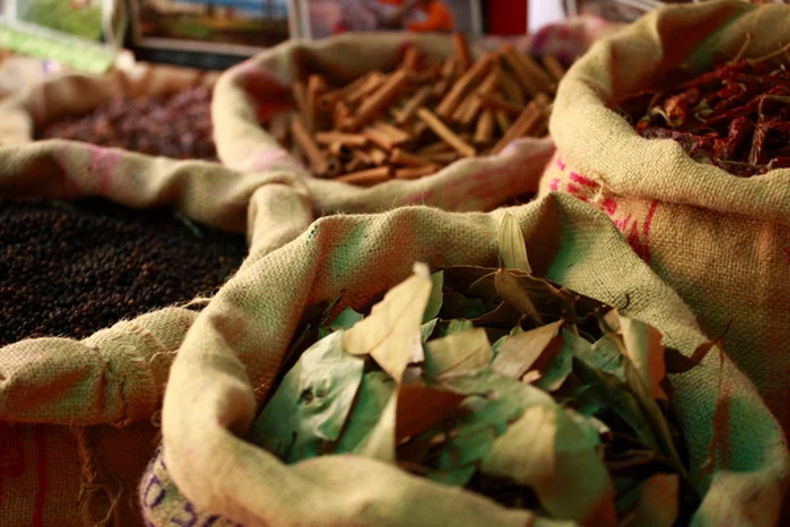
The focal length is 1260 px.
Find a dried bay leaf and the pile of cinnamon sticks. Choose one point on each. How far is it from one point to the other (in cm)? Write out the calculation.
Dried bay leaf: at (556, 464), depth ≈ 88.9 cm
Pile of cinnamon sticks: at (419, 115), depth ≈ 151.8 cm
Offset across the image ≈ 33.1 cm
Depth offset = 151.8 - 88.9 = 62.9 cm
Distance = sqrt(offset across the image^2 + depth offset^2) = sqrt(33.1^2 + 62.9^2) = 71.1 cm
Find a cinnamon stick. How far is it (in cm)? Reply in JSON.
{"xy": [464, 86], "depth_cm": 155.2}
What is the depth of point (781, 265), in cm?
104.6
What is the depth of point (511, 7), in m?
1.820
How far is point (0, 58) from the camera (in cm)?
182.7
